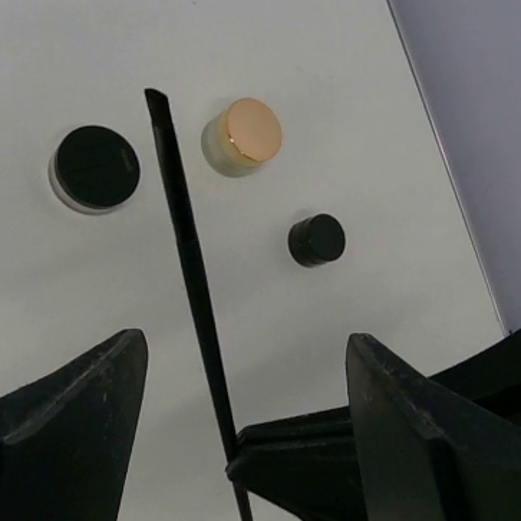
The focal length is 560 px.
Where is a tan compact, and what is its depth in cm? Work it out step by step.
Position in the image: (241, 139)
Endpoints: (213, 164), (273, 113)
Span in the image = √((273 − 213)² + (164 − 113)²) = 79 px
True span ≈ 6.7 cm
Distance = focal length × true span / span in the image = 560 × 6.7 / 79 = 47.5 cm
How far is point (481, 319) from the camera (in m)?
0.670
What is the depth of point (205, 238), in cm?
47.7
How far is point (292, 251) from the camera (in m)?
0.523
